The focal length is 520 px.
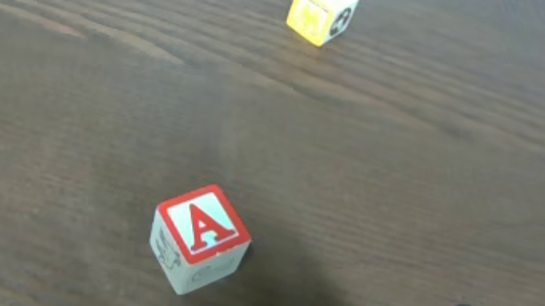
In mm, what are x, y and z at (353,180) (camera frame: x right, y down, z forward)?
(42, 14, 287)

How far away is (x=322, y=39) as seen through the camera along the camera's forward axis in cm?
34.7

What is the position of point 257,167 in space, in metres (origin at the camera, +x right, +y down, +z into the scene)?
(-0.009, 0.008, 0.273)

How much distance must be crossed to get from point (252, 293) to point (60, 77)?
0.155 metres

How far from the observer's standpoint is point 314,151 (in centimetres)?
29.2

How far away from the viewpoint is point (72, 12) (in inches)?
12.08

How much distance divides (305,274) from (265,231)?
27mm

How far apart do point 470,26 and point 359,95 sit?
5.61 inches

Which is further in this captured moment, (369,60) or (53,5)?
(369,60)

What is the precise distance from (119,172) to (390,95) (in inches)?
7.08

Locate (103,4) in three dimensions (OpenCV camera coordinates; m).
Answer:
(-0.108, -0.095, 0.319)

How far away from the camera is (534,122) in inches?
14.31

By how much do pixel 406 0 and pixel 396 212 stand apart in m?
0.203

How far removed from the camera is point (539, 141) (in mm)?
352

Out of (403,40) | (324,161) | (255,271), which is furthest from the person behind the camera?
(403,40)

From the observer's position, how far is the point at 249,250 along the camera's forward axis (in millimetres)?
242

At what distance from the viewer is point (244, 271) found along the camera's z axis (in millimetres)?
234

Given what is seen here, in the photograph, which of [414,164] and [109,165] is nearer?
[109,165]

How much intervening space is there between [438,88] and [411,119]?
4.2 centimetres

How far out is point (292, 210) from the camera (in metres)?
0.263

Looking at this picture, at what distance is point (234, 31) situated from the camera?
13.31 inches

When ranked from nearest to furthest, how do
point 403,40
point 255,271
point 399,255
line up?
1. point 255,271
2. point 399,255
3. point 403,40

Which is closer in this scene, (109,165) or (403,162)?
(109,165)
